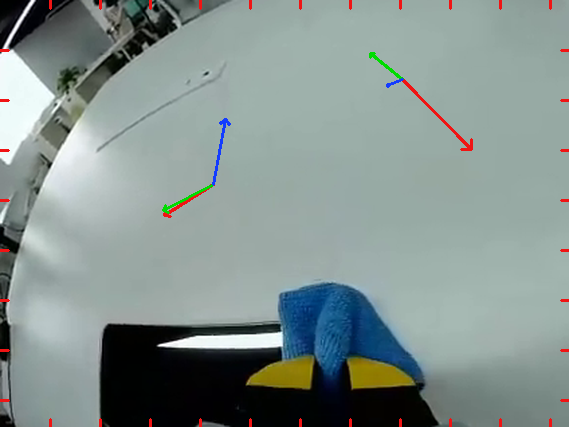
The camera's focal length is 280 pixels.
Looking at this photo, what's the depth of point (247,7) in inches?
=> 20.9
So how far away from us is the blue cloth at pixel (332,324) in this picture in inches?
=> 4.1
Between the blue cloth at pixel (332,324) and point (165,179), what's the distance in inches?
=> 8.7
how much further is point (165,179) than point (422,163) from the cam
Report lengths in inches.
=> 4.0
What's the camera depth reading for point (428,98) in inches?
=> 7.3
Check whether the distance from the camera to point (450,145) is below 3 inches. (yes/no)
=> no
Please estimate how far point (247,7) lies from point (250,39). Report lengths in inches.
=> 10.6
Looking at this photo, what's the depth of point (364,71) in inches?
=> 9.0
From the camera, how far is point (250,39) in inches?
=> 14.8
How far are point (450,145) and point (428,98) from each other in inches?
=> 2.1
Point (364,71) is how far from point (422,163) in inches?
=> 4.8
